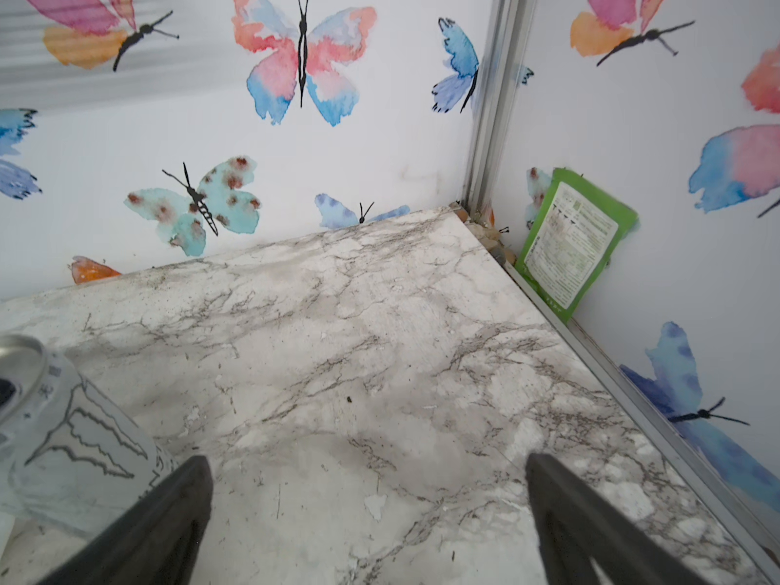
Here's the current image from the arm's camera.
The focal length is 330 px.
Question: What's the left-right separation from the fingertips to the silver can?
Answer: left: 13.9 centimeters

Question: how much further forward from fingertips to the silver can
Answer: 2.7 centimeters

